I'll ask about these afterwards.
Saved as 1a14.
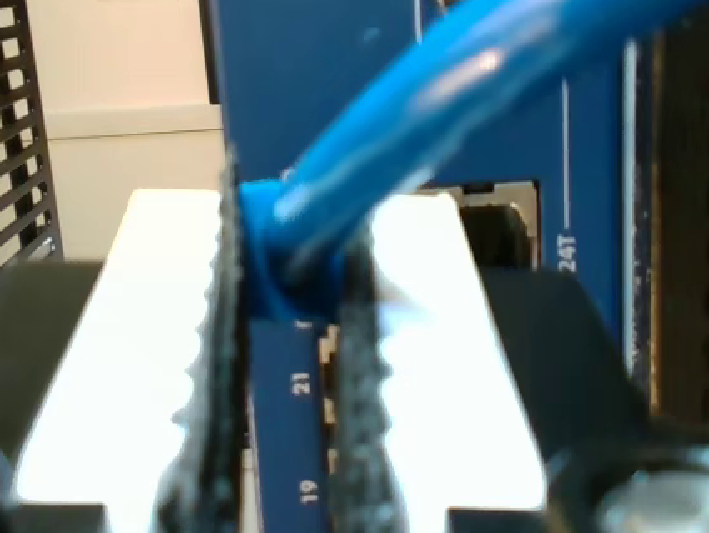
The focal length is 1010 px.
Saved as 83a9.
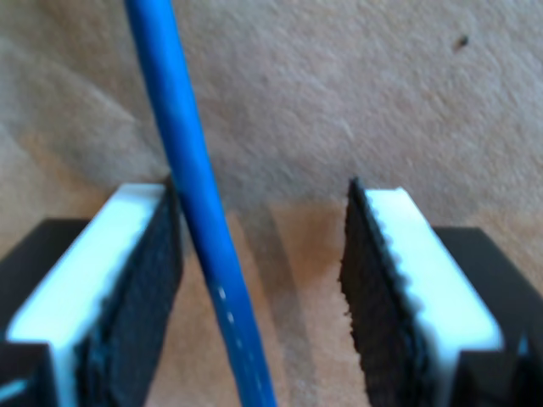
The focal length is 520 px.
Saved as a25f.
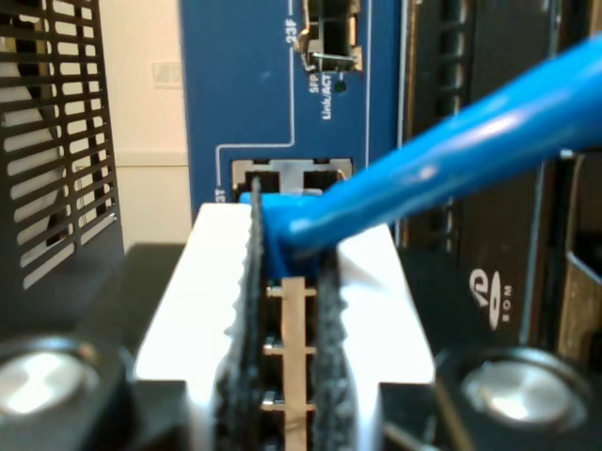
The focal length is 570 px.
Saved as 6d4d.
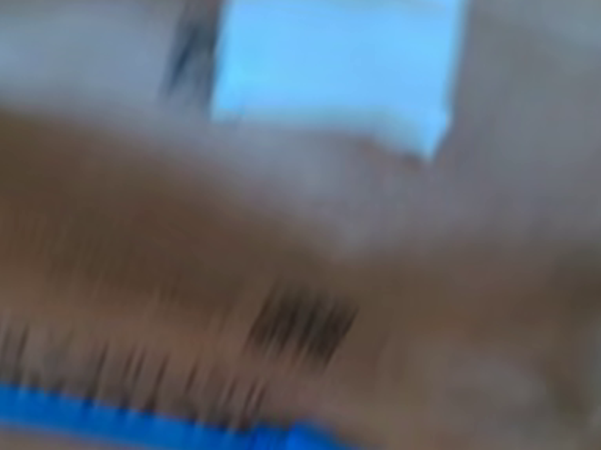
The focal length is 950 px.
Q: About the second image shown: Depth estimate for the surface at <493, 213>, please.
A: About 109 mm
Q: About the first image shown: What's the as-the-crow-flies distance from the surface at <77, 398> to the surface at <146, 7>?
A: About 2315 mm
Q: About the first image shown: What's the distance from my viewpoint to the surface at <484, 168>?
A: About 114 mm
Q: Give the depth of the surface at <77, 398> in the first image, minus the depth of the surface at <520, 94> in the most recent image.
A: -188 mm
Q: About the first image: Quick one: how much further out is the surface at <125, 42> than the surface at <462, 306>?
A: About 2190 mm
